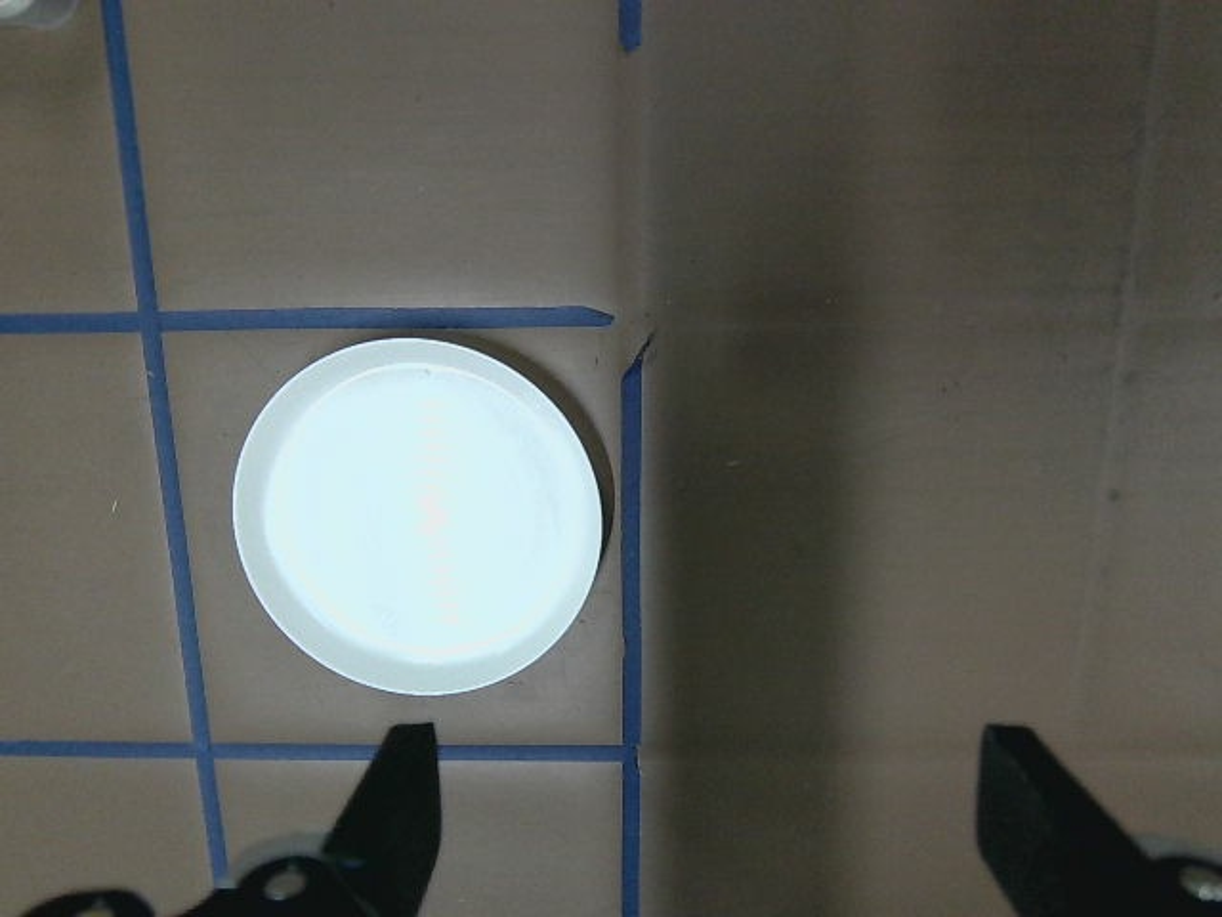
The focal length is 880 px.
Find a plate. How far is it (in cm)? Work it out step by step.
Pixel: (417, 511)
Edges: (233, 516), (600, 516)
Span in the image = 600 - 233 = 367 px
True span ≈ 18.4 cm
Distance from the camera = focal length · true span / span in the image = 880 · 18.4 / 367 = 44.1 cm
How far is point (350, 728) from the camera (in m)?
0.48
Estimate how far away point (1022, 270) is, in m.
0.42
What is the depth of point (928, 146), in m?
0.41
